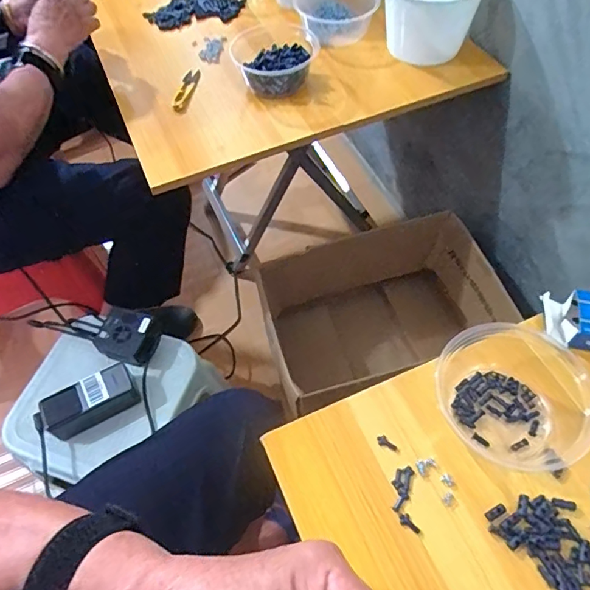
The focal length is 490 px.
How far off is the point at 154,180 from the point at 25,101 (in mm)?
221

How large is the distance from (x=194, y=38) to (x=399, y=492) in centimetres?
85.6

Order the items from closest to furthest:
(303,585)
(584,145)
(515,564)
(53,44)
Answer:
(303,585) → (515,564) → (584,145) → (53,44)

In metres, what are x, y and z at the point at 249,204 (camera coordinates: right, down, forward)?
(-0.123, -0.246, 1.328)

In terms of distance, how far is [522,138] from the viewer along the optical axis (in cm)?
82.3

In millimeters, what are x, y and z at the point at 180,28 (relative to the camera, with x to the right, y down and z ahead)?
(-220, -516, 944)

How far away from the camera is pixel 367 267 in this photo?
1068mm

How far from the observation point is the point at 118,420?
761 mm

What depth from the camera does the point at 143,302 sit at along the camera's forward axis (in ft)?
3.404

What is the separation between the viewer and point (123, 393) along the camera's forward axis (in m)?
0.740

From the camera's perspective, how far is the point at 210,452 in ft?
1.657

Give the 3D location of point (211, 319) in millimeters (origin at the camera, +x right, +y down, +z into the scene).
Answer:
(-198, 57, 1158)

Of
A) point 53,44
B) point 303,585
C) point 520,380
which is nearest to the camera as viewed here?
point 303,585

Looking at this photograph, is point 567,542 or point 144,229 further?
point 144,229

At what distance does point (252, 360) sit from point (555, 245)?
63.7cm

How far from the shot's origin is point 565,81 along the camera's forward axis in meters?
0.703

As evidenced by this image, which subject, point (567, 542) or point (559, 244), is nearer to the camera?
point (567, 542)

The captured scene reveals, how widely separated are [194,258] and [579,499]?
3.291ft

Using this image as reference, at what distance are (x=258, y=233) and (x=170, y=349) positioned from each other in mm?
424

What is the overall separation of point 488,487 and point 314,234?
91.9 cm

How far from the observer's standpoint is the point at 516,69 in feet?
2.551

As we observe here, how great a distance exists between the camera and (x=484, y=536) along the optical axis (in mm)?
420
